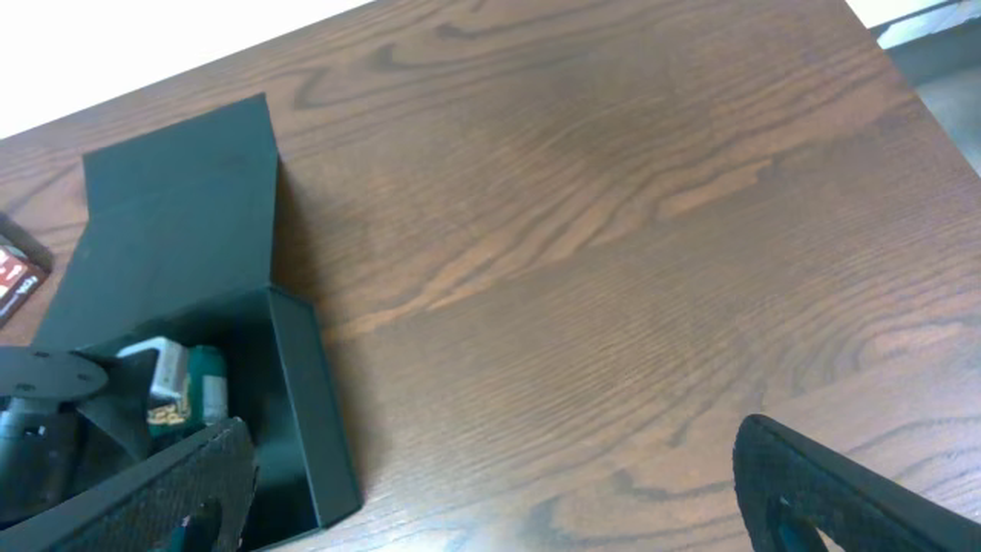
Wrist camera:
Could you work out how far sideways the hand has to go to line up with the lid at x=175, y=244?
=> That's 27.1 centimetres left.
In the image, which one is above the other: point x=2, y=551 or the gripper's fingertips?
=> The gripper's fingertips appear above point x=2, y=551 in the image.
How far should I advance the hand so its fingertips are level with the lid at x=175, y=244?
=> Roughly 32.6 centimetres ahead of the tips.
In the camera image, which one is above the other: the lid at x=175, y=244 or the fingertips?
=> In the camera image, the lid at x=175, y=244 is above the fingertips.
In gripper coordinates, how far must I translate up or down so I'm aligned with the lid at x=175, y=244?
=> Shift 8.4 centimetres down.
